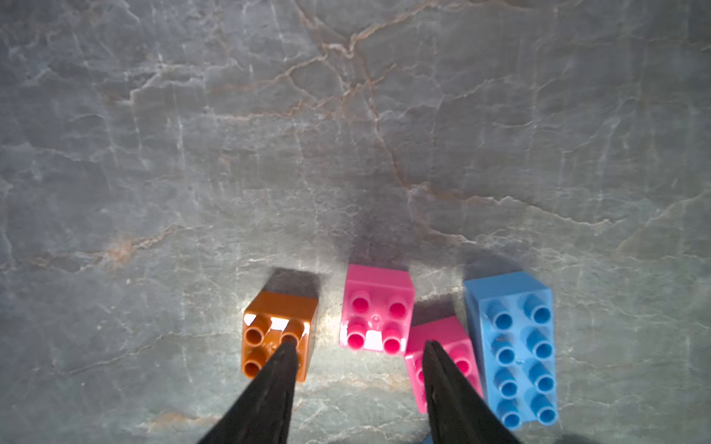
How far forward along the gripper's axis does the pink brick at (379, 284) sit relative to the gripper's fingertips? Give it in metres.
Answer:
0.023 m
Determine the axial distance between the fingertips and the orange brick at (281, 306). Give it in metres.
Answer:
0.027 m
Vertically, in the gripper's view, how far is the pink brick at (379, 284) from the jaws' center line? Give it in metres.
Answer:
0.013 m up
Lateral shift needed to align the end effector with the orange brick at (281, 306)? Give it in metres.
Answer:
0.038 m to the left
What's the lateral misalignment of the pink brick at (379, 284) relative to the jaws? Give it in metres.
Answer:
0.009 m to the right
